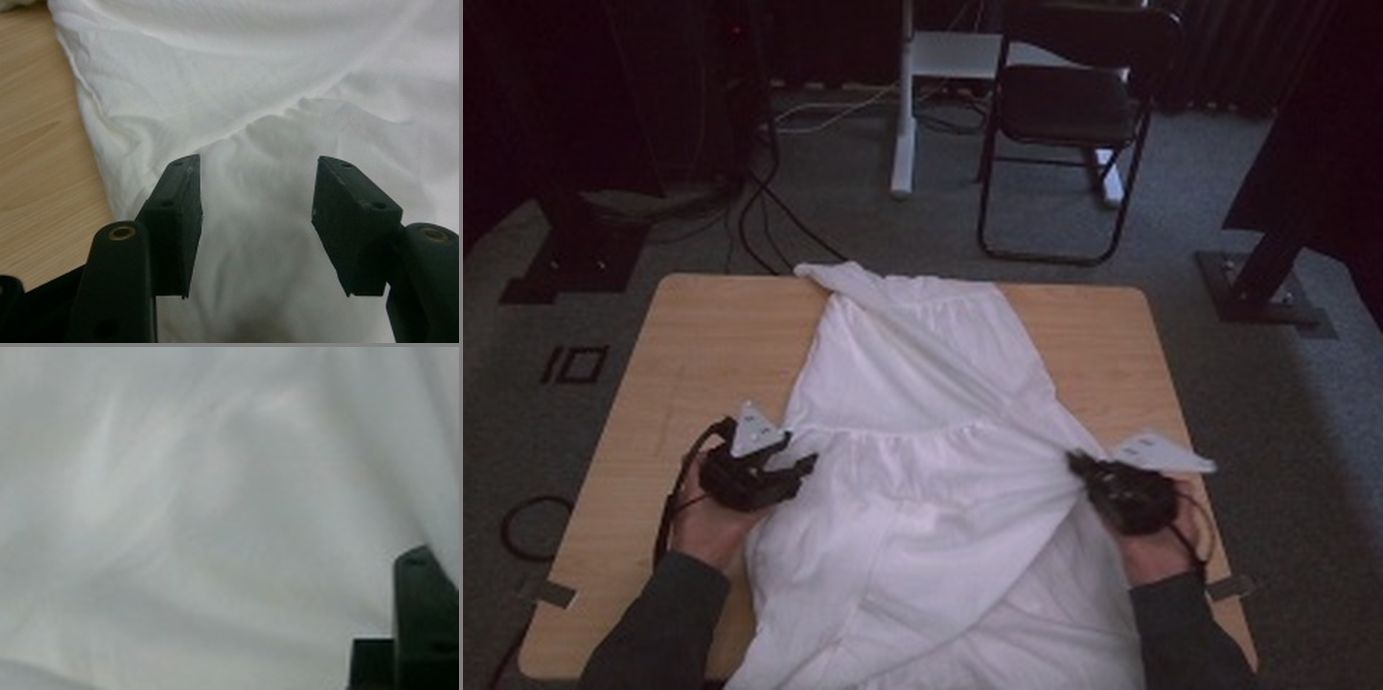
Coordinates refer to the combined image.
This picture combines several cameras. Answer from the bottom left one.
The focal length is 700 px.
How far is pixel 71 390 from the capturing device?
316 mm

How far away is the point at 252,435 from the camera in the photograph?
0.918ft

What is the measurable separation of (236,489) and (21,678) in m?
0.095

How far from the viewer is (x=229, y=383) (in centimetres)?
29.9

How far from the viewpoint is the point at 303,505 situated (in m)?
0.247

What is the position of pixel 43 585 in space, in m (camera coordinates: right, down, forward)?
(-0.060, 0.023, 0.249)

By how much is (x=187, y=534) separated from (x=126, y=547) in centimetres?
2.1

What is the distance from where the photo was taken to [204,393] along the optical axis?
300mm

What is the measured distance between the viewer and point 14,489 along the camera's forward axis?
28.5cm

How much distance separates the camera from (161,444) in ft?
0.945

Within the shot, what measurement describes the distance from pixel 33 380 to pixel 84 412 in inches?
1.31

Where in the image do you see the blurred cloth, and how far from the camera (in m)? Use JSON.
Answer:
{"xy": [104, 476], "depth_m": 0.281}

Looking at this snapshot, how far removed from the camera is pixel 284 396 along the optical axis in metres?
0.287

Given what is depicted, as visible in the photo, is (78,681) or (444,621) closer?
(444,621)

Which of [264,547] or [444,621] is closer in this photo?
[444,621]

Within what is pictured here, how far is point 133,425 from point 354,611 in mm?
133

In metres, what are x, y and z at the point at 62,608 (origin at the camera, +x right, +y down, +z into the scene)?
(-0.052, 0.029, 0.240)
